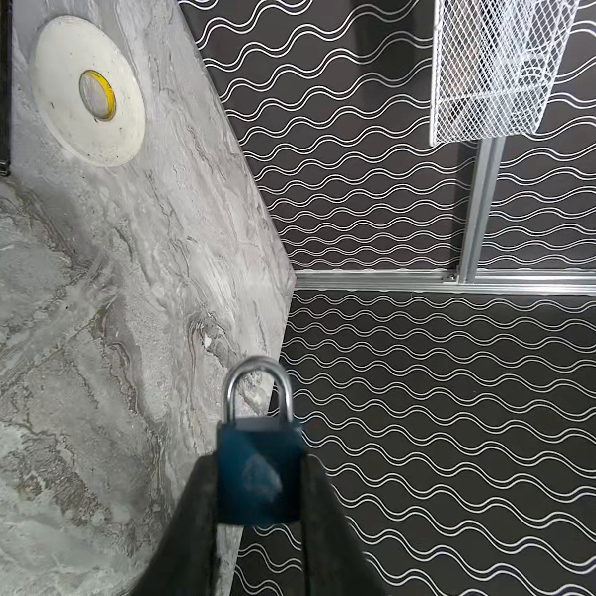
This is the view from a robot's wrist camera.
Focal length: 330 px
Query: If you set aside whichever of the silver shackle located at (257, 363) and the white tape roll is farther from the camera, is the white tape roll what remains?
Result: no
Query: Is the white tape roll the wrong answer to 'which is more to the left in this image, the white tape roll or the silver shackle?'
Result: no
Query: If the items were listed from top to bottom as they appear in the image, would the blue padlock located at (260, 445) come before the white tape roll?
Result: no
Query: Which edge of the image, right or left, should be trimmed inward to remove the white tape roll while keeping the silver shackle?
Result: left
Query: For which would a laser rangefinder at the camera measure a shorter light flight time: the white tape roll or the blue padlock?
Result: the blue padlock
